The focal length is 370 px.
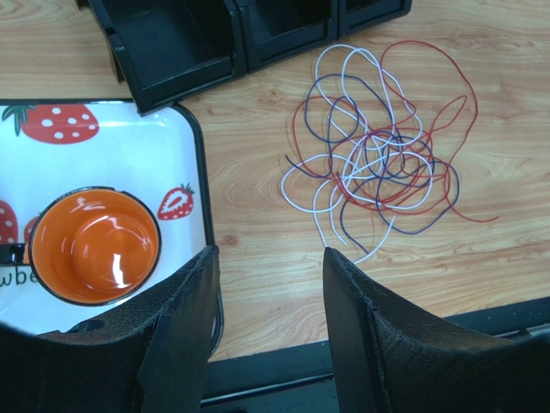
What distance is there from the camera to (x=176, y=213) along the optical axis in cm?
37.0

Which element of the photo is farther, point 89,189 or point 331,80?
point 331,80

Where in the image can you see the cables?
(374, 155)

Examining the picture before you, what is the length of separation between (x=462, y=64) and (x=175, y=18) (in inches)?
15.32

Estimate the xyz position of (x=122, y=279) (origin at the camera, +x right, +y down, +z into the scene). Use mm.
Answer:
(-138, 66, 334)

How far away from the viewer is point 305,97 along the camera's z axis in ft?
1.447

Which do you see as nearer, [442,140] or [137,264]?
[137,264]

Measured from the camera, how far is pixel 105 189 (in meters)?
0.276

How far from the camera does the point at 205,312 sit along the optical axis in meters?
0.113

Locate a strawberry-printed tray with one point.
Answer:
(116, 146)

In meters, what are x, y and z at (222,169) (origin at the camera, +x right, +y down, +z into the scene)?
(-0.056, -0.039, 0.397)

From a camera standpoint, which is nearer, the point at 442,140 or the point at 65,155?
the point at 65,155

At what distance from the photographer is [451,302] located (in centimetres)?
44.2

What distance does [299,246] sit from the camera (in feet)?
1.325

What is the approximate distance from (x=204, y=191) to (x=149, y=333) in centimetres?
31.4

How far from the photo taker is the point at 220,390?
1.169 ft

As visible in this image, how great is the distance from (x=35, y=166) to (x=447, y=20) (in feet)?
1.814

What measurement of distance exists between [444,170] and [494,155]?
9.0cm

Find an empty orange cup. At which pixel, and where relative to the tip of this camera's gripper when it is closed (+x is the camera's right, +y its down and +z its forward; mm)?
(94, 245), offset (-161, 15, 185)

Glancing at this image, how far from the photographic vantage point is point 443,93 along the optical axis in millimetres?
500
